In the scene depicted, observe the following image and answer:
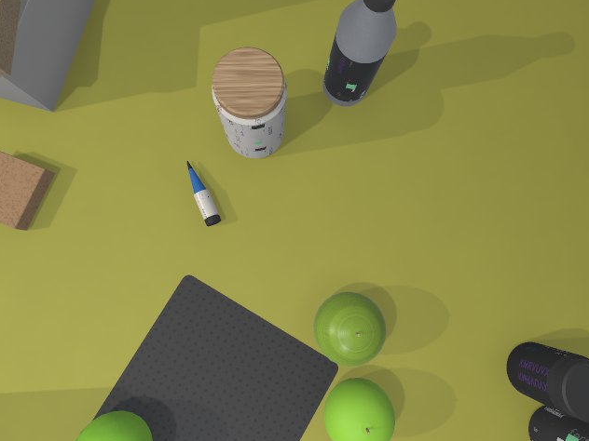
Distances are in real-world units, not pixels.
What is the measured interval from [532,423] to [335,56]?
1.599 feet

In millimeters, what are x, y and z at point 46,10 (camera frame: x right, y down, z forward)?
(-277, -235, 428)

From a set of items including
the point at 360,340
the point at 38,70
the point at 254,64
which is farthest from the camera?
the point at 38,70

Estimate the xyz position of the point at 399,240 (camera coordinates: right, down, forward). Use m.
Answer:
(0.134, 0.025, 0.488)

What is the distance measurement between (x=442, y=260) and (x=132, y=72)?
0.466 meters

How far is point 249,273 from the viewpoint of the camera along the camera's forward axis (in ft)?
1.550

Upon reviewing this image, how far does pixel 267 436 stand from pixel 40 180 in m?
0.404

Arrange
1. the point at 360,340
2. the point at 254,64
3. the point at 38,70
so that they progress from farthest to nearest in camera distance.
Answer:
1. the point at 38,70
2. the point at 360,340
3. the point at 254,64

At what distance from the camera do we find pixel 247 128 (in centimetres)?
38.3

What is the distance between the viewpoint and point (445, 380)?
46.9cm

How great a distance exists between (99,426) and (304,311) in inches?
9.67

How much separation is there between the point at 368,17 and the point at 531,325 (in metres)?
0.416

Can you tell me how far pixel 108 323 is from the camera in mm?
457

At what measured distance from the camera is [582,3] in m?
0.545

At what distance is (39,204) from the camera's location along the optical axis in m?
0.469

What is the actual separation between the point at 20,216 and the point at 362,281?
412 millimetres

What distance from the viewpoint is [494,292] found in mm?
486

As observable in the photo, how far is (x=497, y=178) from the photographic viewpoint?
0.505 meters

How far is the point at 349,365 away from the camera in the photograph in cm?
41.2

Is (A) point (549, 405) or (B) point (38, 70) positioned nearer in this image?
(A) point (549, 405)

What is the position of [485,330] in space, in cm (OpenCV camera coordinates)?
(23.9, 13.8, 47.9)

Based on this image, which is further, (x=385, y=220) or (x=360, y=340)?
(x=385, y=220)
